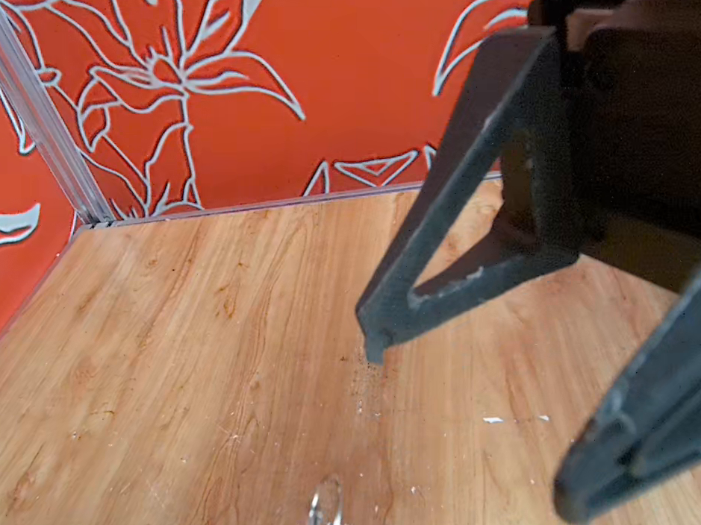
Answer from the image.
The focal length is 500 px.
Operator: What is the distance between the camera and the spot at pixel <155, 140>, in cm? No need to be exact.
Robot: 68 centimeters
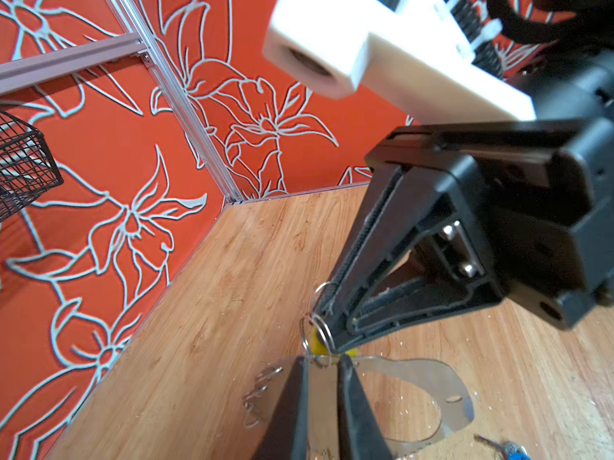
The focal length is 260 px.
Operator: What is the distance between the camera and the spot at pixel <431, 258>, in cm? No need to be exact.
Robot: 11 centimeters
